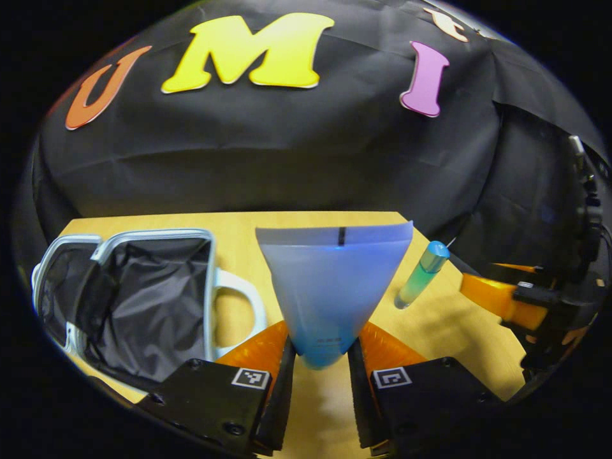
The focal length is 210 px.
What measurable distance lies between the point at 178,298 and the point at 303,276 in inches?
10.64

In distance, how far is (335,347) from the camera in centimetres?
9.5

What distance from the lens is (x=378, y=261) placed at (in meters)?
0.063

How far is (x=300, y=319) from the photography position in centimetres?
8.2

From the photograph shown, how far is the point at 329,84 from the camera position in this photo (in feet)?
1.011

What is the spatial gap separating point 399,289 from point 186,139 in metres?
0.532

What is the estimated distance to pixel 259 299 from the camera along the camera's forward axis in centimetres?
24.7

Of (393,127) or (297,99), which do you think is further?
(393,127)

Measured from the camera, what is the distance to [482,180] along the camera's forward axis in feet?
1.425

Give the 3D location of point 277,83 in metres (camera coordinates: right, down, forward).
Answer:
(-0.065, -0.321, 0.294)

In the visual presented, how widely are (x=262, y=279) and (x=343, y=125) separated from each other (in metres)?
0.376

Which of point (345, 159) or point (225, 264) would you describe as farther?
point (345, 159)

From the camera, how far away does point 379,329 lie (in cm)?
11.0

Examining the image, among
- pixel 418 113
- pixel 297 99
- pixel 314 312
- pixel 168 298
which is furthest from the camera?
pixel 418 113

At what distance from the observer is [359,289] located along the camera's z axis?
0.224 feet

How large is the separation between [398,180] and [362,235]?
0.515 meters

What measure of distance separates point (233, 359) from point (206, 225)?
1.311ft

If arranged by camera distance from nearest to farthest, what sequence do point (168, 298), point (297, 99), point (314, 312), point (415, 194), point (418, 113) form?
point (314, 312)
point (168, 298)
point (297, 99)
point (418, 113)
point (415, 194)

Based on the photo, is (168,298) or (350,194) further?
(350,194)

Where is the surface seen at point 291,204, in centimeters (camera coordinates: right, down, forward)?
(-3.5, -6.7, 48.6)

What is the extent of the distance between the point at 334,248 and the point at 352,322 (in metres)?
0.047

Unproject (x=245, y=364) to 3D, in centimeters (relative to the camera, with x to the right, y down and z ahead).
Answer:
(-3.3, 7.5, 7.6)

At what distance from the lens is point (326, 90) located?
317 mm
